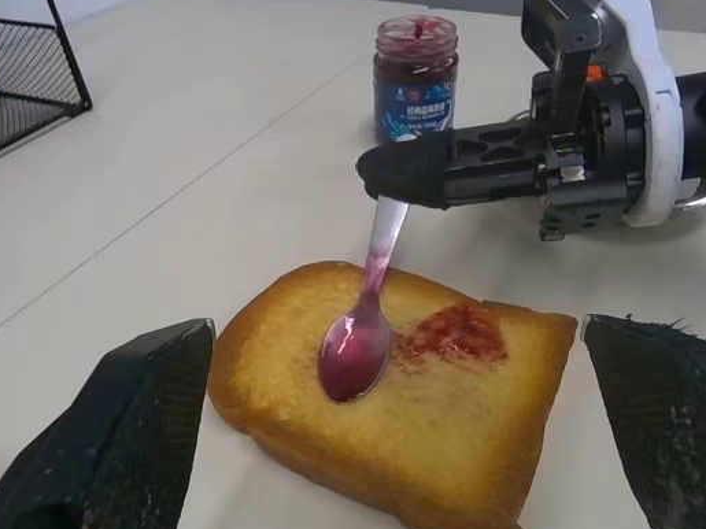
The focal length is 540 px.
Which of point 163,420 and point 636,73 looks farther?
point 636,73

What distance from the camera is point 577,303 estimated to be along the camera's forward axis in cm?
26.6

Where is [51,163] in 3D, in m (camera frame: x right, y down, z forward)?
(-0.224, -0.075, 0.406)

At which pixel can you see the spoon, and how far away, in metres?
(363,315), 0.227 metres

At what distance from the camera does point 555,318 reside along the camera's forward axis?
22.6cm

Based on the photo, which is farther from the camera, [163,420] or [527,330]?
[527,330]

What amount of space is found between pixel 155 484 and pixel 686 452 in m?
0.07

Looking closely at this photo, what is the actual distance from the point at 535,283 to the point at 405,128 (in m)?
0.14

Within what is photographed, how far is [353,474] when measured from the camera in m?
0.18

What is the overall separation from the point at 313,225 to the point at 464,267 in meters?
0.09

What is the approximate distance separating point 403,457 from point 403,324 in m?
0.06

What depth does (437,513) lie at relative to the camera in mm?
168

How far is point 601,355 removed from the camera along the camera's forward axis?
3.83 inches

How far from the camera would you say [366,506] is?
0.632 ft

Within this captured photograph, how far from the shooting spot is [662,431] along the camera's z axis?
0.249ft

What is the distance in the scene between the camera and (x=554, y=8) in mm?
204

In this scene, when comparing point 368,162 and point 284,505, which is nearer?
point 284,505

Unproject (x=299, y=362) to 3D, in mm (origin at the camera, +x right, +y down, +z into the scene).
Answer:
(-22, 41, 223)
